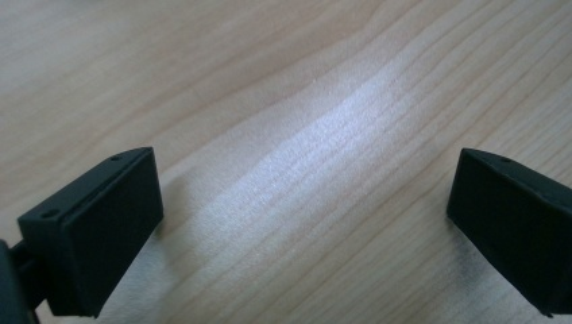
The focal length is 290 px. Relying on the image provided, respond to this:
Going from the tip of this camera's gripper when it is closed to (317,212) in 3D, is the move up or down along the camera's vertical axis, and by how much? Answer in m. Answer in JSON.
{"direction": "down", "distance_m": 0.022}

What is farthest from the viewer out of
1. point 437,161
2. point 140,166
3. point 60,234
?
point 437,161

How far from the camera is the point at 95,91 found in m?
0.115

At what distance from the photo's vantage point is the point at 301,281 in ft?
0.299

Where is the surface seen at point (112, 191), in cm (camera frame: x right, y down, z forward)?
(-3.8, 0.6, 6.4)

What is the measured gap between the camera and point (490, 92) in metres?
0.115

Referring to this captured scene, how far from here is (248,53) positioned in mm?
121

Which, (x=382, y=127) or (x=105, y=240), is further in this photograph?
(x=382, y=127)

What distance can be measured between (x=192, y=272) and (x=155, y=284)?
0.012 meters

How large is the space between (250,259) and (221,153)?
3.9cm

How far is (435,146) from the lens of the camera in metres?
0.107

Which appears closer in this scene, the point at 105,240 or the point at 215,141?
the point at 105,240

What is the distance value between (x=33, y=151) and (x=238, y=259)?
86mm

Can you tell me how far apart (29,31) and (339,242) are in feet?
0.511

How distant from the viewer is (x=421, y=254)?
0.308ft

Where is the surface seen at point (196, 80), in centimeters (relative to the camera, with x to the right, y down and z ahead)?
(-3.6, -3.3, 11.7)

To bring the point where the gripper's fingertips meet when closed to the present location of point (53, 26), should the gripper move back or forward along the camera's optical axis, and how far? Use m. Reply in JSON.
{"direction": "forward", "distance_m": 0.019}

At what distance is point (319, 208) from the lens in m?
0.099

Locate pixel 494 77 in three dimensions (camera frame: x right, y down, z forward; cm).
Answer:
(8.4, -3.4, 11.7)

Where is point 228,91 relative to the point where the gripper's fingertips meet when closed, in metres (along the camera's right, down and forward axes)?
(-0.027, -0.023, 0.007)

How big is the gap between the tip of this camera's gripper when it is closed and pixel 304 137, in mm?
5

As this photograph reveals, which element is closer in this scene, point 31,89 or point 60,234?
point 60,234

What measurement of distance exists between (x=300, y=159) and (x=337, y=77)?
3.8 cm

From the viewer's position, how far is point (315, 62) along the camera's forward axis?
120 millimetres

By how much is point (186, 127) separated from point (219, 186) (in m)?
0.027

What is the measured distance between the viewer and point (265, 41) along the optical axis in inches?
4.87

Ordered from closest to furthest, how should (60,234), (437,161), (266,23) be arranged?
1. (60,234)
2. (437,161)
3. (266,23)
